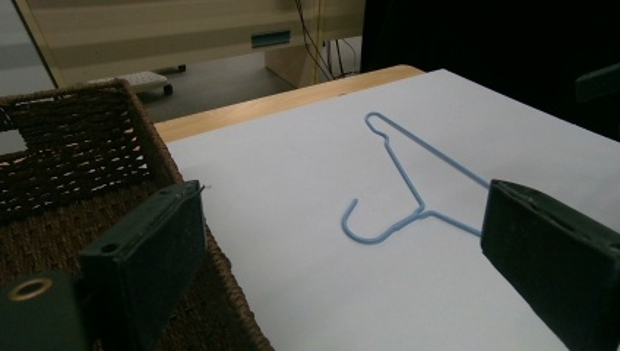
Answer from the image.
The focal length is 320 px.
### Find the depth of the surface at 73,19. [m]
1.084 m

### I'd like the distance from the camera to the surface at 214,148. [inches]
16.6 in

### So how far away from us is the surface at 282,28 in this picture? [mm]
1555 mm

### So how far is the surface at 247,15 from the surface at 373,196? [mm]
1339 mm

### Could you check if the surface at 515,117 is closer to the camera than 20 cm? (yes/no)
No

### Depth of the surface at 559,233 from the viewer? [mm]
68 mm

